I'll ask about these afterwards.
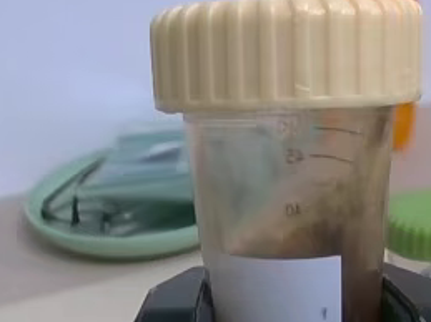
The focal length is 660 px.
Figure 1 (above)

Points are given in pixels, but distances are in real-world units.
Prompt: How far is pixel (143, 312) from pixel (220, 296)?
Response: about 1.0 centimetres

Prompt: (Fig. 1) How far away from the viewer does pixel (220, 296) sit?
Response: about 8.3 centimetres

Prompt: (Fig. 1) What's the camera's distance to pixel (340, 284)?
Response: about 7.8 centimetres

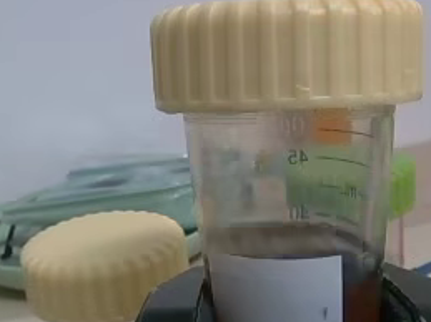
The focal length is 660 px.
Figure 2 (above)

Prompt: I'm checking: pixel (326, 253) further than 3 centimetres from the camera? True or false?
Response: true

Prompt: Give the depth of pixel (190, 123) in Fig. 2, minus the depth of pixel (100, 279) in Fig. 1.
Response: -35.6 centimetres

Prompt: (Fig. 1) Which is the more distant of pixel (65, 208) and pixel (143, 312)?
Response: pixel (65, 208)

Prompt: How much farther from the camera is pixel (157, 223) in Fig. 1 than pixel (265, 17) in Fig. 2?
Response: 39.7 centimetres

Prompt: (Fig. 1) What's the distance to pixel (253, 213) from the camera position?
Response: about 7.8 centimetres

